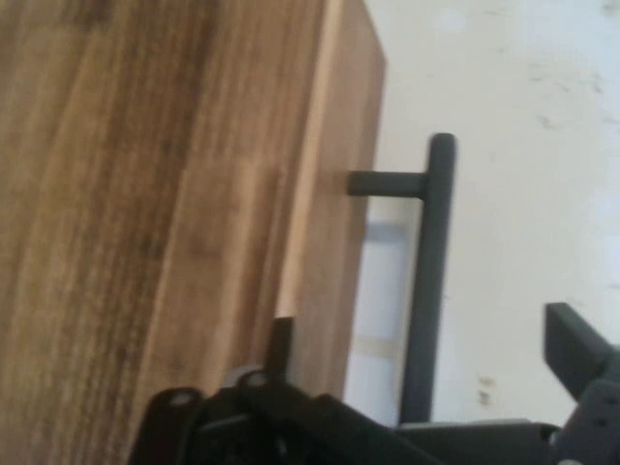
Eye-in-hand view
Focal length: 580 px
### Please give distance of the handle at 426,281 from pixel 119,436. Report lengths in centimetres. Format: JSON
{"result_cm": 15.1}

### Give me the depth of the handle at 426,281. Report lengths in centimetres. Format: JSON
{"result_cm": 28.1}

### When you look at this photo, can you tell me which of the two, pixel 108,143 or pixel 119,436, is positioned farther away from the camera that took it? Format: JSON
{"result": "pixel 108,143"}

